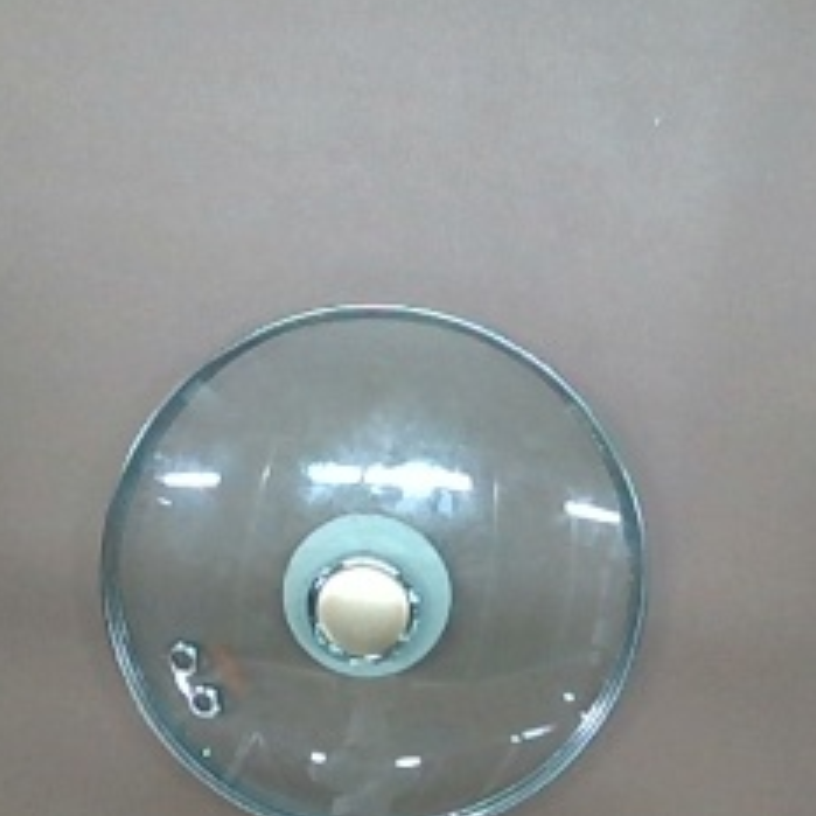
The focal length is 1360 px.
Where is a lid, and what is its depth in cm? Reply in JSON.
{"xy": [372, 534], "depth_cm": 56.3}
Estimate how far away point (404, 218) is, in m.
0.576
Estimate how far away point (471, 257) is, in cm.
57.8
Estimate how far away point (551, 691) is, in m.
0.606
